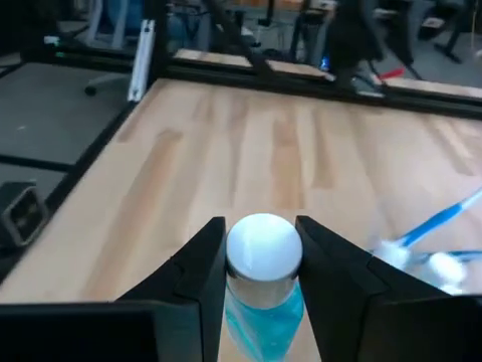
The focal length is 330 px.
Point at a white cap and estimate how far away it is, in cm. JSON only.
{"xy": [264, 247], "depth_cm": 9.4}
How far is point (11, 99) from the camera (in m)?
2.152
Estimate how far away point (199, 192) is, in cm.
39.7
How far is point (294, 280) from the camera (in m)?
0.097
